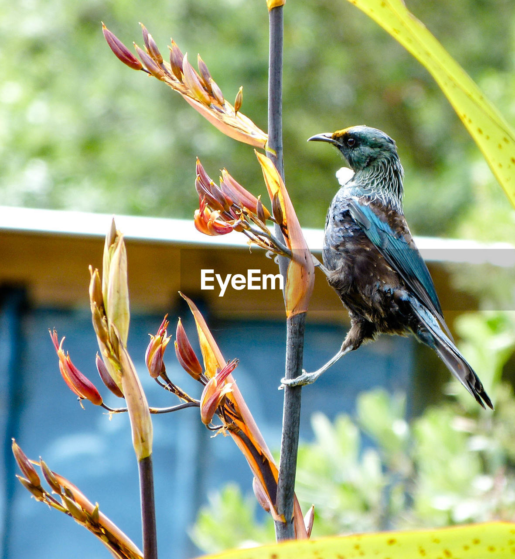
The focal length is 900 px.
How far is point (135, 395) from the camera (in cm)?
66.9
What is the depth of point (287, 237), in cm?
71.4
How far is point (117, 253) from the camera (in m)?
0.640
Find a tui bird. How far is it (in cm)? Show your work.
Pixel: (380, 257)
Edges: (342, 130), (483, 405)
Size in pixels = √((483 − 342)² + (405 − 130)²) = 309 px
Real size ≈ 27.0 cm
Depth = focal length × real size ÷ size in pixels = 900 × 27.0 ÷ 309 = 78.6 cm
